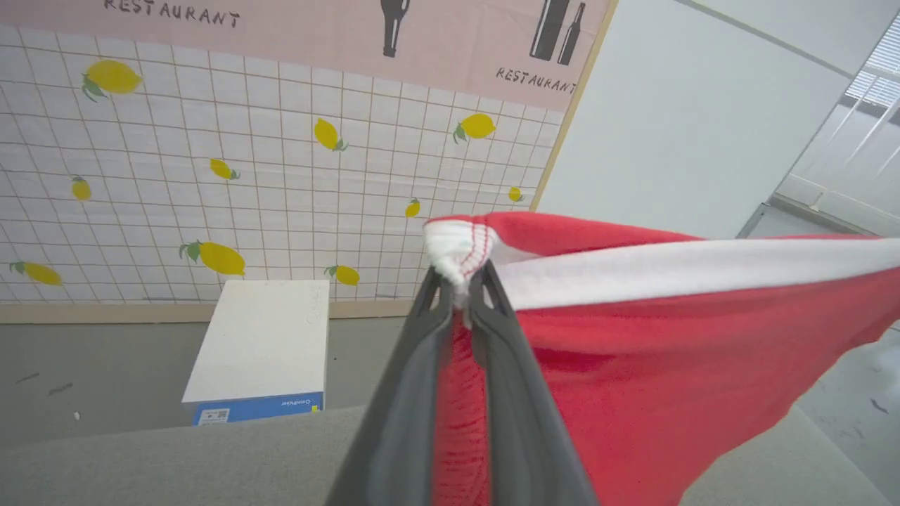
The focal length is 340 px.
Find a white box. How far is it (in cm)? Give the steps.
Location: (264, 338)
Endpoints: (199, 353), (328, 352)
Span in pixels = √((328 − 199)² + (353 − 352)²) = 129 px
True span ≈ 22.3 cm
Distance from the camera = focal length × true span / span in pixels = 340 × 22.3 / 129 = 58.8 cm
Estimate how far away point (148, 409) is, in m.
0.624
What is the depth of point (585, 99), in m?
0.876
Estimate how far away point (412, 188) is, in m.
0.718
